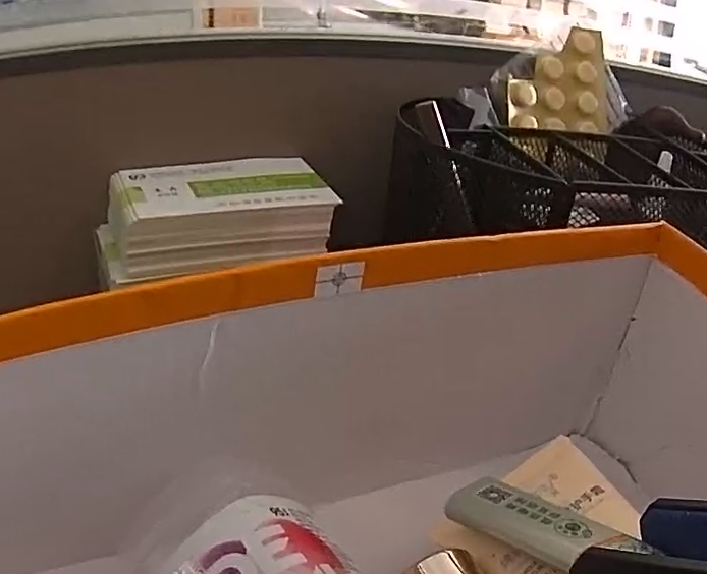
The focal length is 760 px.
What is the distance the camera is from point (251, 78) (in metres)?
0.353

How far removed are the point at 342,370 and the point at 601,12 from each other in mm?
308

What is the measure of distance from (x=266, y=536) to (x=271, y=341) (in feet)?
0.184

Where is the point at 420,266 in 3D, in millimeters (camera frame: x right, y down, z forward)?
(20, -7, 231)

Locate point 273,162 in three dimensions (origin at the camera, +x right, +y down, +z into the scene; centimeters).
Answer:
(-3.7, -6.2, 37.3)

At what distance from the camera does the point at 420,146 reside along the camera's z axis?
1.098ft

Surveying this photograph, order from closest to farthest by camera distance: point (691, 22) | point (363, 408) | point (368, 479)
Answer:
point (363, 408) < point (368, 479) < point (691, 22)

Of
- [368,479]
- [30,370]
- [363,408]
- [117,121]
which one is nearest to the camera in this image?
[30,370]

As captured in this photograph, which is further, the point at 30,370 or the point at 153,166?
the point at 153,166

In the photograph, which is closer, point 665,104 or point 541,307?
point 541,307

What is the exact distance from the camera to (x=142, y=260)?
0.317m

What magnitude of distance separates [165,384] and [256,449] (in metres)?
0.044

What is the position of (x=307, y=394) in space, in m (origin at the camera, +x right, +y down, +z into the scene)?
(-0.014, 0.033, 0.233)

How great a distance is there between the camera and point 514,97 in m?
0.392

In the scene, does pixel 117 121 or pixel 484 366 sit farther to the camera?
pixel 117 121

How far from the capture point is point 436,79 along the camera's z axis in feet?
1.281

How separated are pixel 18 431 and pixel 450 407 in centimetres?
15.1

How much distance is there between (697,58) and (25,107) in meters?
0.410

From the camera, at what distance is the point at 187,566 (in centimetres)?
18.8

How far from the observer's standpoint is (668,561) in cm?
15.9

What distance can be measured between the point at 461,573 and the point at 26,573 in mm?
140

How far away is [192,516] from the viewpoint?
0.202m

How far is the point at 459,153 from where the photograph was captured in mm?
320
